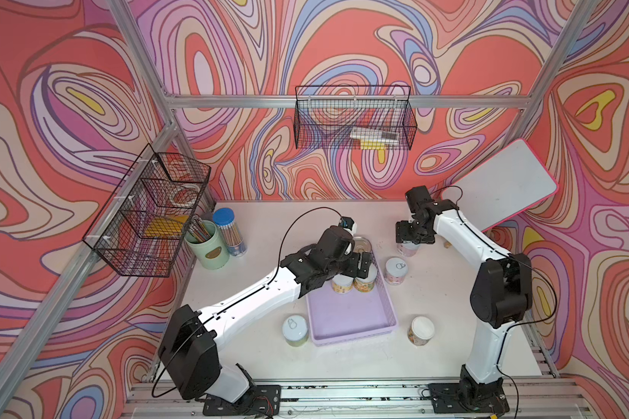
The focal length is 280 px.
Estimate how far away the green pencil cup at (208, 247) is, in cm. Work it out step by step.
True size ≈ 11.1 cm
Endpoints: (195, 256), (222, 238)
Apparent size = √((222 − 195)² + (256 − 238)²) = 32 px
Distance = focal length × true size ÷ apparent size = 280 × 11.1 ÷ 32 = 97.1 cm
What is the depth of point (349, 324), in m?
0.904
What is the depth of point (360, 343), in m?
0.849
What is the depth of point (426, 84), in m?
0.898
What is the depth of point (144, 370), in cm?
83.3
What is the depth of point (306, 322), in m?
0.821
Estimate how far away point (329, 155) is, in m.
1.098
